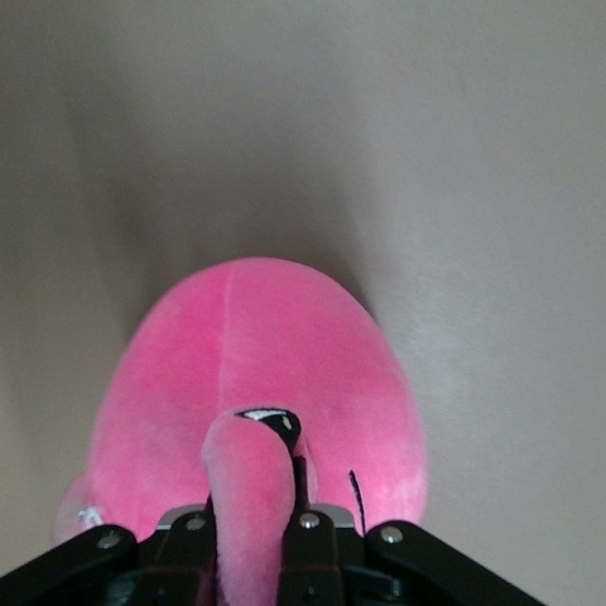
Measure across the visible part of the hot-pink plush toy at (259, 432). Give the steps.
Real size ≈ 13.4 cm
Opposite edges: (114, 377), (426, 495)
Size in pixels = √((426 - 114)² + (495 - 377)²) = 334 px
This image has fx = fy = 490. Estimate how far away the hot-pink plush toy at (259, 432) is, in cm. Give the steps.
Distance from the camera = focal length × real size / size in pixels = 490 × 13.4 / 334 = 19.7 cm
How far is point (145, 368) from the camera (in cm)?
19.4
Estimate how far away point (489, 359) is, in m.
0.280
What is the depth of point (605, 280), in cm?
26.9
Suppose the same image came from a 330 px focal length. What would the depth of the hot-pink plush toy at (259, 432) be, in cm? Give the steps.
Distance from the camera = focal length × real size / size in pixels = 330 × 13.4 / 334 = 13.2 cm
